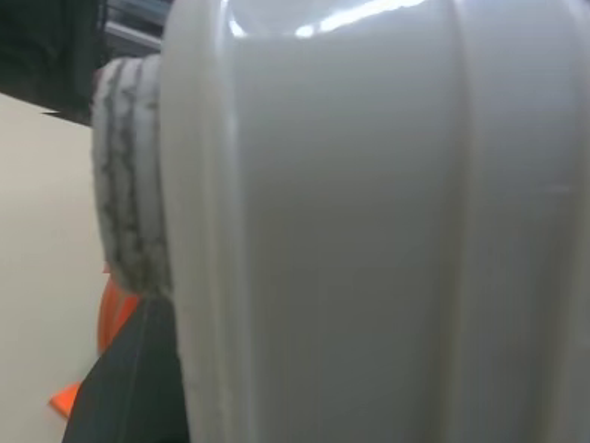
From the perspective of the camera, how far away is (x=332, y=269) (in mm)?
54

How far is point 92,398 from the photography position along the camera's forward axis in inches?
2.48

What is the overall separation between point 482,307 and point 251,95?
0.028 meters

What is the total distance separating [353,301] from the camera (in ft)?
0.181

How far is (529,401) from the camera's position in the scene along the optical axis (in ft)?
0.195

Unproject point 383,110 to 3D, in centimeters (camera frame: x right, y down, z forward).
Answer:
(0.8, -1.0, 5.2)

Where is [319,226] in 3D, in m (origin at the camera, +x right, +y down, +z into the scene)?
(0.002, 0.000, 0.053)

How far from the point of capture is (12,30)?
77.8 centimetres

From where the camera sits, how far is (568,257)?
0.182 feet

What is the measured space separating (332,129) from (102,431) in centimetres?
3.8

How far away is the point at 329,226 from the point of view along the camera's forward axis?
53mm

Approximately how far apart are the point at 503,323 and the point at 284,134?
0.027 meters

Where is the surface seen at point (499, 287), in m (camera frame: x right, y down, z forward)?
(0.018, 0.006, 0.056)

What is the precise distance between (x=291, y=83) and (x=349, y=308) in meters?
0.021

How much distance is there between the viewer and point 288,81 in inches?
2.04

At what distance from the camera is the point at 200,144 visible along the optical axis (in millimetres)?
51
